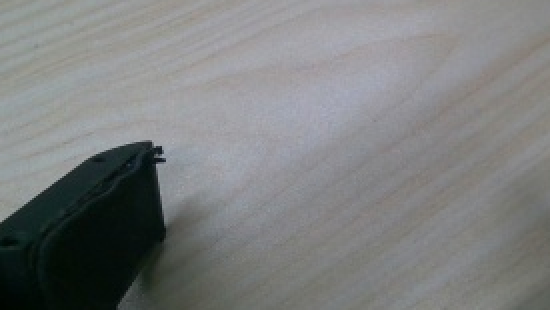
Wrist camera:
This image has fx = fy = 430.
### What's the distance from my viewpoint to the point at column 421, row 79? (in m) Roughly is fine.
0.11m

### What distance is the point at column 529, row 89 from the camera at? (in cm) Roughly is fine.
11cm

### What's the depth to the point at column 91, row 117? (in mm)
117mm

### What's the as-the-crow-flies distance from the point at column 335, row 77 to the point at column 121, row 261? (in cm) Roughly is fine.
7cm

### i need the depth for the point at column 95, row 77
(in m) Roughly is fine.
0.12m

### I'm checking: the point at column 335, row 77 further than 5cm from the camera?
yes

